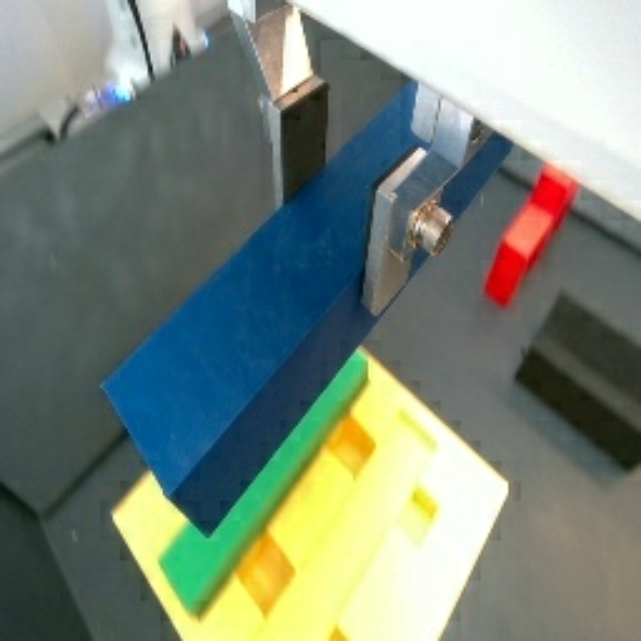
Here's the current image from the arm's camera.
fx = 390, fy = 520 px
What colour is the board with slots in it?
The slotted board is yellow.
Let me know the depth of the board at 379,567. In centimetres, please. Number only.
29.3
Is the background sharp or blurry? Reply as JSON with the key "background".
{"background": "blurry"}
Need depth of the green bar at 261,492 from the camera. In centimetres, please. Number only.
29.4
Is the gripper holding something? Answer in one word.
Yes
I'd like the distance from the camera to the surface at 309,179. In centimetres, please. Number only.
16.8
